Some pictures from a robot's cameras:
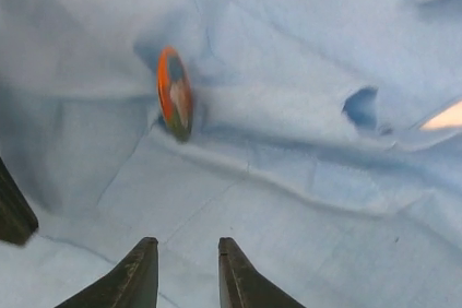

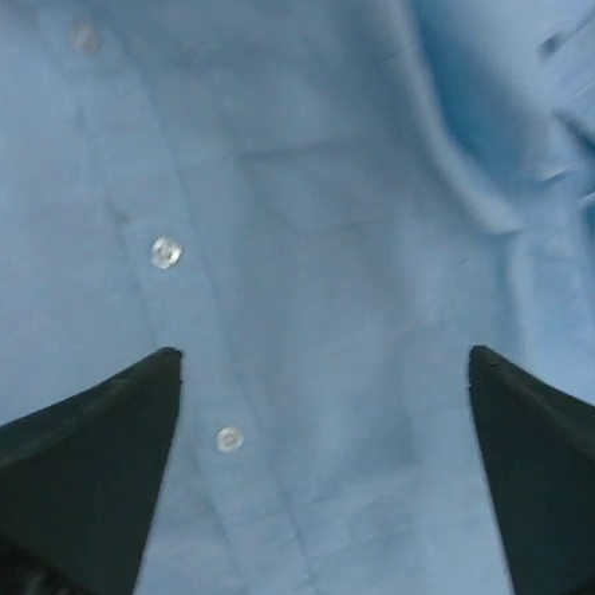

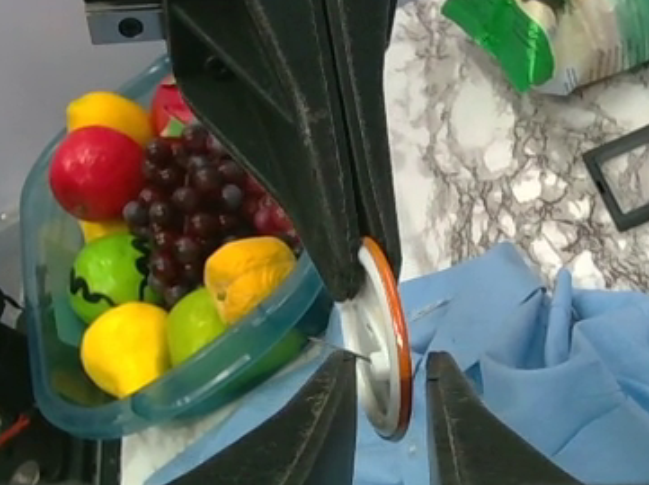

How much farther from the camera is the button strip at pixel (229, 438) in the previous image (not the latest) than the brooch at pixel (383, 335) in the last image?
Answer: 9.2 centimetres
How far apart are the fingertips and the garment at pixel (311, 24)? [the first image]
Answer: about 16.5 centimetres
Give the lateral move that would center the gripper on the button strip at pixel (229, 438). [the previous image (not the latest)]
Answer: 4.3 centimetres left
